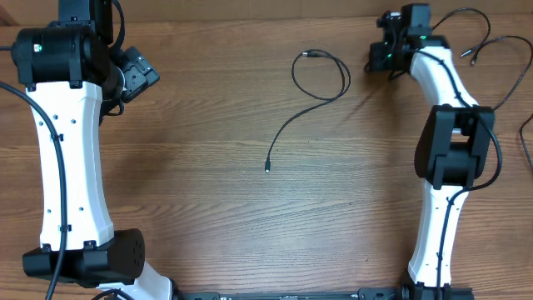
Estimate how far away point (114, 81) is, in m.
0.508
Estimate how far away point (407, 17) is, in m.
0.803
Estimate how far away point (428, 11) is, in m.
0.776
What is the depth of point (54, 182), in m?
0.396
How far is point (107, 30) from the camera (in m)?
0.487
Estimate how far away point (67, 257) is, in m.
0.455
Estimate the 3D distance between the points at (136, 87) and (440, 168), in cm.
49.2
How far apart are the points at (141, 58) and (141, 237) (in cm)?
28.1
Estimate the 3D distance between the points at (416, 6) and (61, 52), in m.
0.673
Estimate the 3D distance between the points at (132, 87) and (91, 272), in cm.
28.6
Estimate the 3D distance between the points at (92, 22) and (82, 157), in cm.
16.9
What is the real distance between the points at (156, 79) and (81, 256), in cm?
28.6
